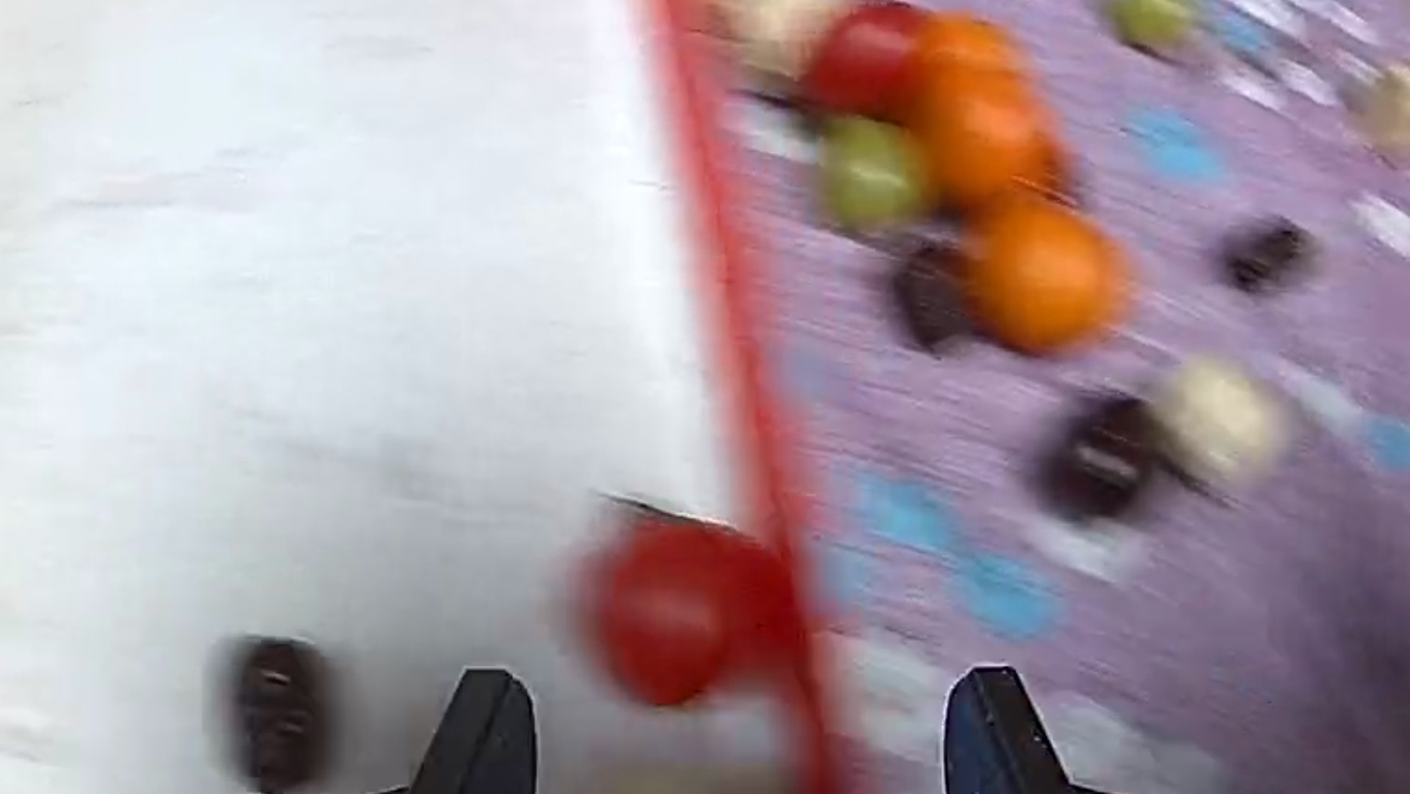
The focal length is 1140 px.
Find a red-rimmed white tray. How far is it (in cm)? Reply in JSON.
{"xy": [243, 232], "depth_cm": 22.4}
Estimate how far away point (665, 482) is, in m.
0.223
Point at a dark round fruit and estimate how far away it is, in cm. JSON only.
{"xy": [1107, 458], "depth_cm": 22.7}
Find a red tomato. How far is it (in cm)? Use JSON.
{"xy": [685, 600], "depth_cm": 18.4}
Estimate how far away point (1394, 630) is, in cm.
24.4
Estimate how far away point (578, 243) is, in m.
0.246
